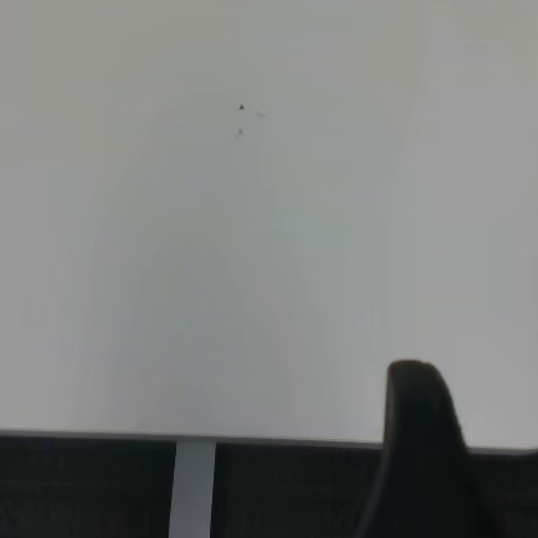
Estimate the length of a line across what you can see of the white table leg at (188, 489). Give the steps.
Actual size: about 6.3 cm
Opposite edges: (173, 489), (212, 491)
Apparent size = sqrt((212 - 173)^2 + (491 - 489)^2) = 39 px
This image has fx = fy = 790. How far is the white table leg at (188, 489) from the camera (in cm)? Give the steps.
Distance from the camera = focal length * actual size / apparent size = 790 * 6.3 / 39 = 127.6 cm
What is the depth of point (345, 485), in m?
1.293
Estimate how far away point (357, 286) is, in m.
0.524
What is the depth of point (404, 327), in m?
0.511
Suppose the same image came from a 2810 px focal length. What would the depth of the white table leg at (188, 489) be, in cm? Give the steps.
Distance from the camera = focal length * actual size / apparent size = 2810 * 6.3 / 39 = 453.9 cm
